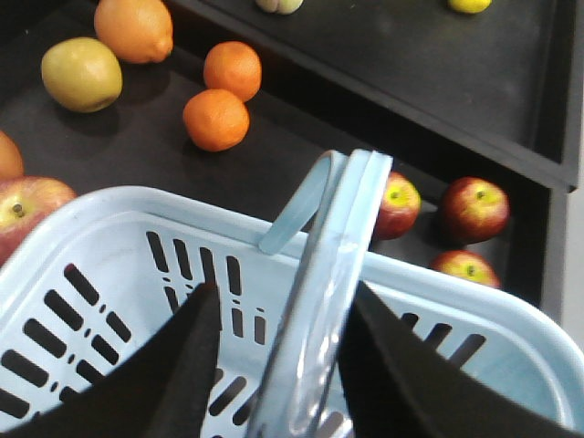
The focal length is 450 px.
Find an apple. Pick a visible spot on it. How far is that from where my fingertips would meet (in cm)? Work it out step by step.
Where the fingertips would meet: pixel (283, 314), depth: about 12.0 cm
Apple: pixel (400, 205), depth: about 47.6 cm
Forward = object depth - fingertip depth = 47.6 - 12.0 = 35.6 cm
Right of the fingertips: about 12.3 cm
Down from the fingertips: about -2.5 cm
Distance = sqrt(forward^2 + right^2 + down^2) = sqrt(35.6^2 + 12.3^2 + (-2.5)^2) = 37.7 cm
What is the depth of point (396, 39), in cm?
74.2
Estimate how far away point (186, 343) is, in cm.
8.5
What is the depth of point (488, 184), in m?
0.519
